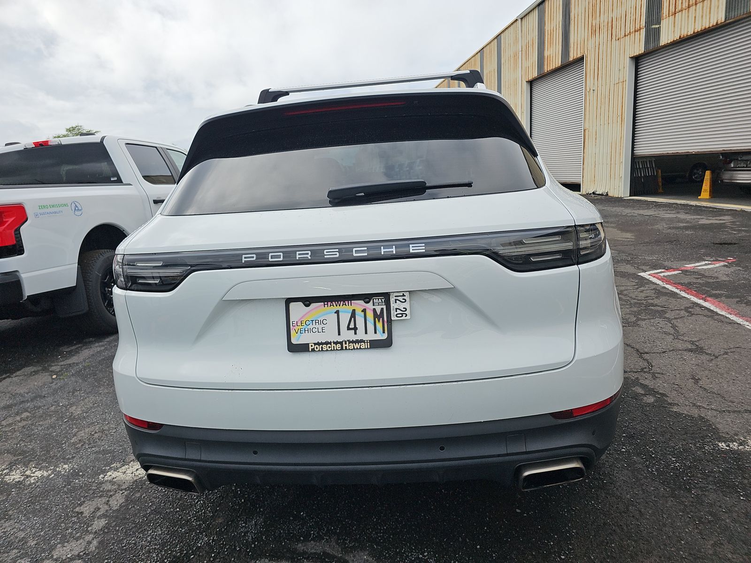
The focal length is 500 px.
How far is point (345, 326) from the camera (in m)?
1.454
